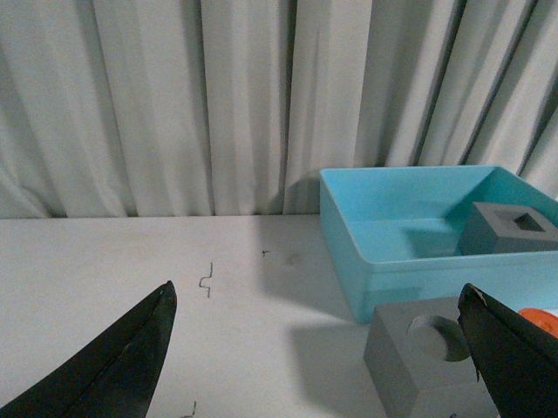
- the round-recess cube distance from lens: 28.3 cm
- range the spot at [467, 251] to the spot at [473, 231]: 3.5 cm
